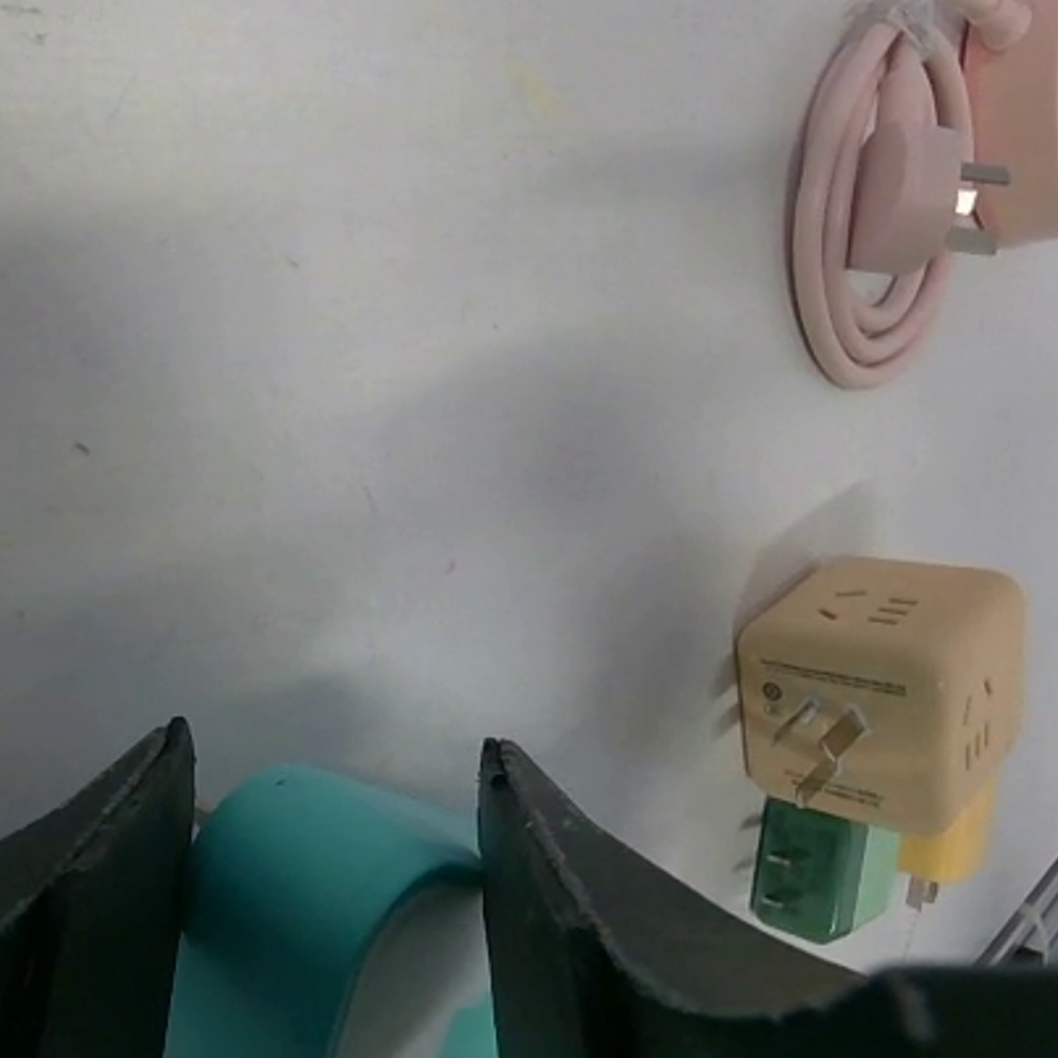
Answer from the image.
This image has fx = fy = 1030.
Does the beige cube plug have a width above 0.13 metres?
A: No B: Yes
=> A
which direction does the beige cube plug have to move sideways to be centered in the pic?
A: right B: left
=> B
